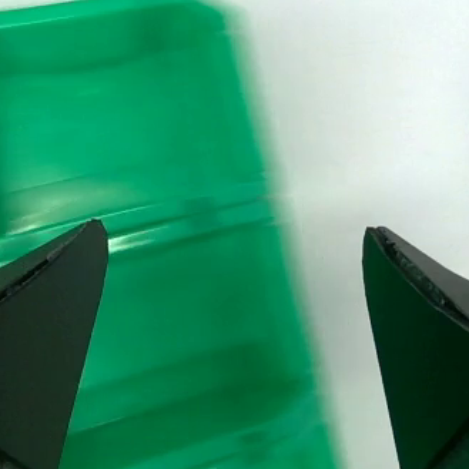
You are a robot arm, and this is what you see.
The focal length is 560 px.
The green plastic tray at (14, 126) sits 244 mm from the gripper's fingertips.
